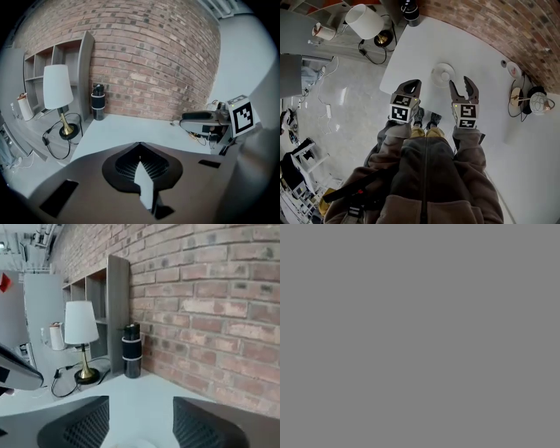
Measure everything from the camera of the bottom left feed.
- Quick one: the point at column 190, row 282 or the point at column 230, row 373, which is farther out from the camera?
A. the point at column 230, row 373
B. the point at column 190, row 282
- B
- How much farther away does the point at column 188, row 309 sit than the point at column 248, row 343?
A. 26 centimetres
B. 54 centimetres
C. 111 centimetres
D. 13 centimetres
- D
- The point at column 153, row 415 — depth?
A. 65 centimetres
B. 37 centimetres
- B
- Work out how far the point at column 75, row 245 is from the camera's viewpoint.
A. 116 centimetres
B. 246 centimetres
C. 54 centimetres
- A
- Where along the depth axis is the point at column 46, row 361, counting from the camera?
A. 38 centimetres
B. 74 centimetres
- B
